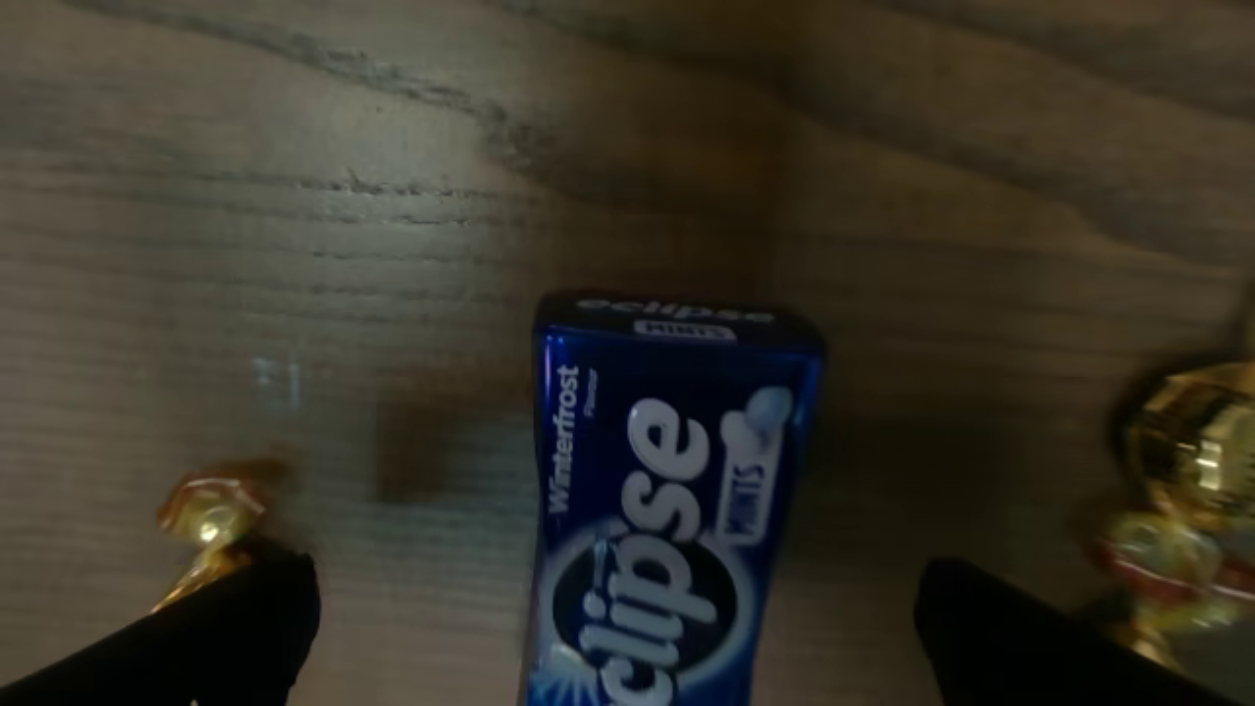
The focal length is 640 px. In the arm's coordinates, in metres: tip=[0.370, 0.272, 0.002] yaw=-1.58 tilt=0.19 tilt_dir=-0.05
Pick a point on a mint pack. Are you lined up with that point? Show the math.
Mint pack: at (628, 657)
Spot straight below the gripper: (626, 556)
Gap right in the picture ≈ 0.000 m
Gap up in the picture ≈ -0.008 m
Picture right, in the arm's axes = (cos(yaw), sin(yaw)) = (cos(-1.58), sin(-1.58)) = (-0.009, -1.000)
Picture up, in the arm's axes = (-sin(yaw), cos(yaw)) = (1.000, -0.009)
Move = gap right × picture right + gap up × picture up = 0.000 × (-0.009, -1.000) + (-0.008) × (1.000, -0.009) = (-0.008, 0.000) m
New position = tip + move = (0.370, 0.272) + (-0.008, 0.000) = (0.362, 0.272) m
Distance to move = √((-0.008)² + 0.000²) = 0.008 m
Lined up (within 0.02 m)? 0.008 < 0.02, so yes
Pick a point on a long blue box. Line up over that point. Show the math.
Long blue box: at (667, 530)
Spot straight below the gripper: (626, 556)
Gap right in the picture ≈ 0.005 m
Gap up in the picture ≈ 0.012 m
Picture right, in the arm's axes = (cos(yaw), sin(yaw)) = (cos(-1.58), sin(-1.58)) = (-0.009, -1.000)
Picture up, in the arm's axes = (-sin(yaw), cos(yaw)) = (1.000, -0.009)
Move = gap right × picture right + gap up × picture up = 0.005 × (-0.009, -1.000) + 0.012 × (1.000, -0.009) = (0.012, -0.005) m
New position = tip + move = (0.370, 0.272) + (0.012, -0.005) = (0.382, 0.267) m
Distance to move = √(0.012² + (-0.005)²) = 0.013 m
Lined up to begin with (within 0.02 m)? 0.013 < 0.02, so yes
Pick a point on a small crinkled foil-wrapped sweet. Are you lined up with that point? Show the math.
Small crinkled foil-wrapped sweet: at (218, 514)
Spot straight below the gripper: (626, 556)
Gap right in the picture ≈ -0.069 m
Gap up in the picture ≈ -0.001 m
Picture right, in the arm's axes = (cos(yaw), sin(yaw)) = (cos(-1.58), sin(-1.58)) = (-0.009, -1.000)
Picture up, in the arm's axes = (-sin(yaw), cos(yaw)) = (1.000, -0.009)
Move = gap right × picture right + gap up × picture up = -0.069 × (-0.009, -1.000) + (-0.001) × (1.000, -0.009) = (0.000, 0.069) m
New position = tip + move = (0.370, 0.272) + (0.000, 0.069) = (0.370, 0.341) m
Distance to move = √(0.000² + 0.069²) = 0.069 m
Lined up (within 0.02 m)? 0.069 ≥ 0.02, so no
